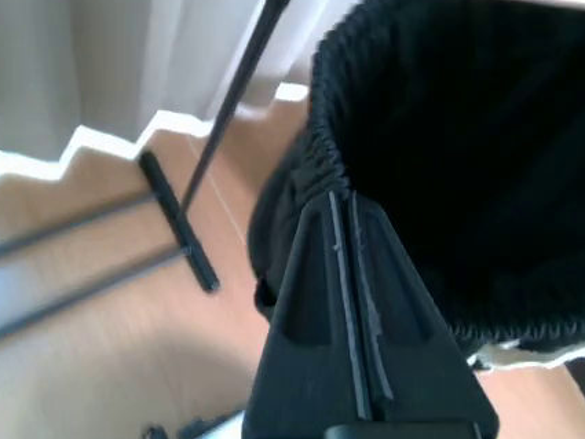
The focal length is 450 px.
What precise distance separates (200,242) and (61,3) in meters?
0.592

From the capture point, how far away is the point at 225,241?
1178 mm

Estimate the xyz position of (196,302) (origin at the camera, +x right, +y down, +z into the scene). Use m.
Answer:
(-0.232, 0.200, 1.089)

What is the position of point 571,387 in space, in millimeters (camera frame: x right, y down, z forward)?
(911, 548, 1405)

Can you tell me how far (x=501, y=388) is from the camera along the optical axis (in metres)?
1.306

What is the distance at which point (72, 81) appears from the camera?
0.925 metres

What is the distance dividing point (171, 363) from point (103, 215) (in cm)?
38.4

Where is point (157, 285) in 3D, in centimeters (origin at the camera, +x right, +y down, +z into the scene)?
(-31.8, 15.7, 106.8)

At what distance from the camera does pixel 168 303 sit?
1064 mm

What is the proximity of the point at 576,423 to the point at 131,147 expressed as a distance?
5.102 feet

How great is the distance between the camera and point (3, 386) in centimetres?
88.4

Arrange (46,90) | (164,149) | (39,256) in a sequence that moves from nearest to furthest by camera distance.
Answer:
(46,90)
(39,256)
(164,149)

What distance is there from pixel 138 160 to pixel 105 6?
1.528 ft

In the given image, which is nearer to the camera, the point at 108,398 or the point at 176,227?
the point at 108,398

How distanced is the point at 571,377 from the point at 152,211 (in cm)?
141.0

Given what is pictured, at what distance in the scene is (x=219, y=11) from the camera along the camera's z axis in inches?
34.69

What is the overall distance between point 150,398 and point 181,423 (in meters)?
0.086

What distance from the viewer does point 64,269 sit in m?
1.002

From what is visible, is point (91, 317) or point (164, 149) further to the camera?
point (164, 149)

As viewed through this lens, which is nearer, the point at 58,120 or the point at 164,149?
the point at 58,120

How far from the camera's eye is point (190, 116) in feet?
3.965

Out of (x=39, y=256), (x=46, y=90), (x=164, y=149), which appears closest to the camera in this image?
(x=46, y=90)

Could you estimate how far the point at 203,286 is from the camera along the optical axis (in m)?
1.106
